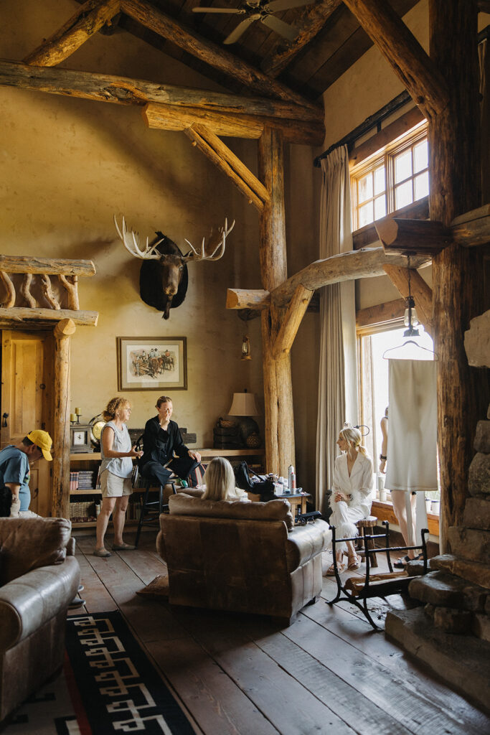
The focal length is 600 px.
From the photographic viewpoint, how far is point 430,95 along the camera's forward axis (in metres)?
4.53

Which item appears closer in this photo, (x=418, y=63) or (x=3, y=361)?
(x=418, y=63)

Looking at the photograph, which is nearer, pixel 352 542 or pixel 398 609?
pixel 398 609

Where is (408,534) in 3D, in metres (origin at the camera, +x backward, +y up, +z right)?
(-5.52, -1.53, 1.50)

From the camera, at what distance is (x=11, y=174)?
312 inches

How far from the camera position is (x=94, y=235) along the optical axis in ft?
27.0

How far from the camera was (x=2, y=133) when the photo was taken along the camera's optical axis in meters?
7.93

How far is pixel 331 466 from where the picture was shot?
7.49 meters

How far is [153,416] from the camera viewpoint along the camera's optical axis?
326 inches

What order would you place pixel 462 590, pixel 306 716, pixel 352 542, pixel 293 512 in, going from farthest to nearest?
pixel 293 512
pixel 352 542
pixel 462 590
pixel 306 716

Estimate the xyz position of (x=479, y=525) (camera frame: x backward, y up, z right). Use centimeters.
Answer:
(-398, -105, 155)

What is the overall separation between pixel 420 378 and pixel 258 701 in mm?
2754

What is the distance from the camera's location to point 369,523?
549 centimetres

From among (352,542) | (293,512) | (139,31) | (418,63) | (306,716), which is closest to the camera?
(306,716)

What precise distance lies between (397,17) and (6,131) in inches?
214

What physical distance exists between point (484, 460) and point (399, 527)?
9.19ft

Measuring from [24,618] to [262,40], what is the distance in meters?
7.27

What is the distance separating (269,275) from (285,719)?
5.52 m

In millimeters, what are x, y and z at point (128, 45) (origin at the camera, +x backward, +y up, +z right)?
(-8500, 4543, -1651)

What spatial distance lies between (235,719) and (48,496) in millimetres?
5474

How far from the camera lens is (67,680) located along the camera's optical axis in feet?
10.9

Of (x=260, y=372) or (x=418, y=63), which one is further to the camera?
(x=260, y=372)

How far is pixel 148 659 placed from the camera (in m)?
3.60
